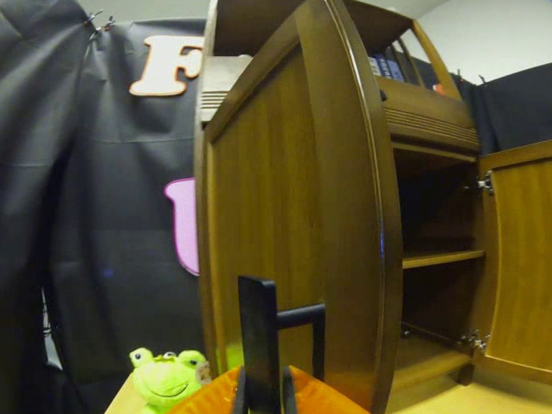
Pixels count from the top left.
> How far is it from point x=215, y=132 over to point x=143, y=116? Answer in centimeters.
52.7 cm
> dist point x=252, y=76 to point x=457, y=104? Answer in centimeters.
49.3 cm
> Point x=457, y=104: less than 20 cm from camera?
no
